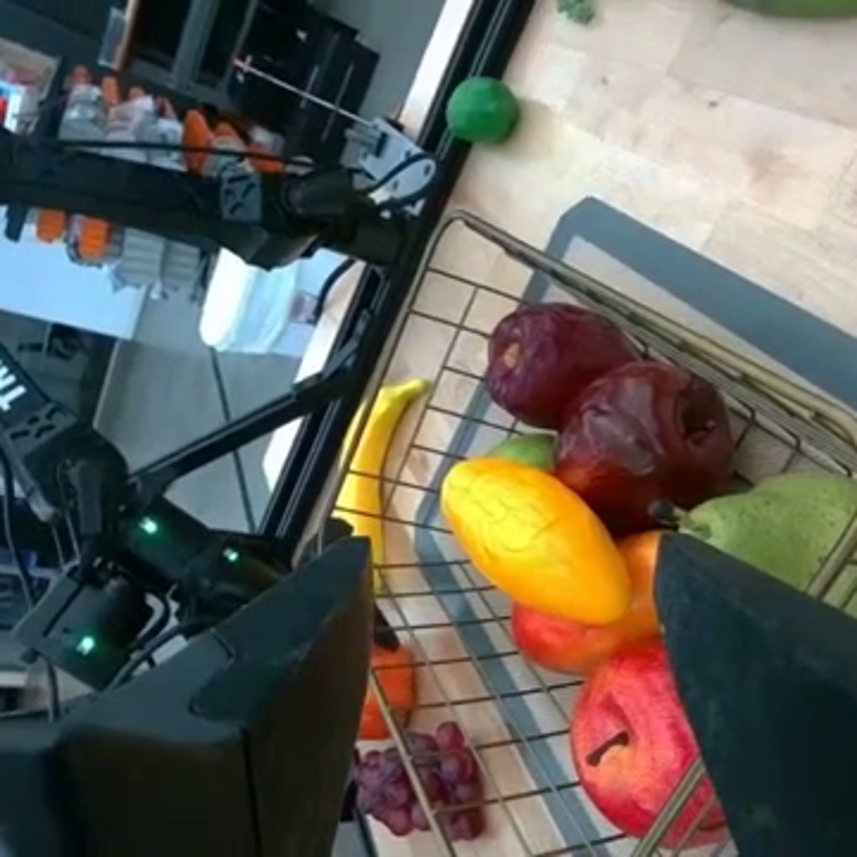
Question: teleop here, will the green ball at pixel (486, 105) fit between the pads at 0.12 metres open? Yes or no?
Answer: Yes.

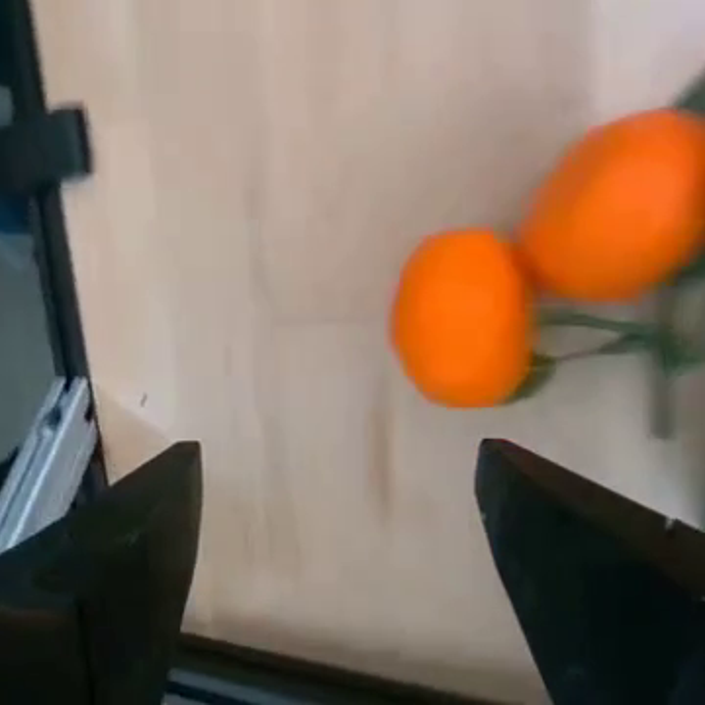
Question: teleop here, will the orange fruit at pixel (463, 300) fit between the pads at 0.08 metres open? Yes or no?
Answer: Yes.

